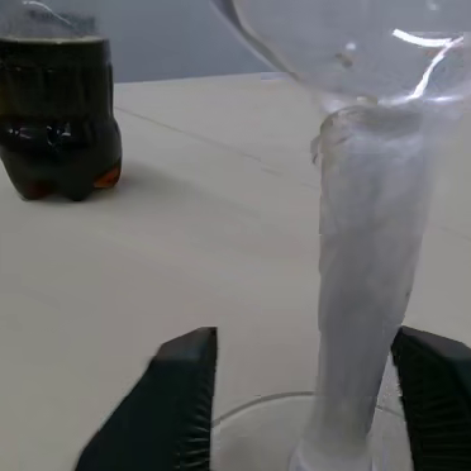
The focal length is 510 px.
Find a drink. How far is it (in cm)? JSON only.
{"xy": [48, 86], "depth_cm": 24.2}
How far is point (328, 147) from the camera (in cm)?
7.4
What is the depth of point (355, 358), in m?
0.091
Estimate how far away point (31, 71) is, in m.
0.237
